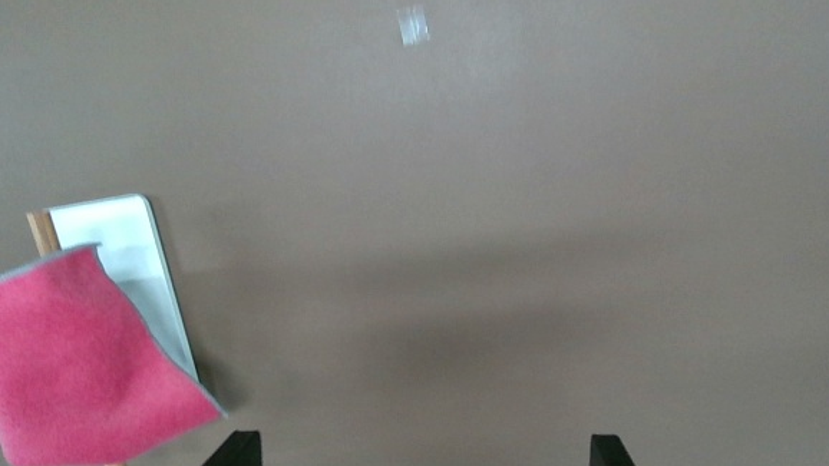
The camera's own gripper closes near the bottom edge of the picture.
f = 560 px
Input: How far forward must the end effector still travel before its fingertips come level with the cloth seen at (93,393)?
(1) 392 mm (2) 279 mm
Output: (2)
Input: Relative to the hand, does the cloth fall on the left or right?
(1) left (2) right
Output: (1)
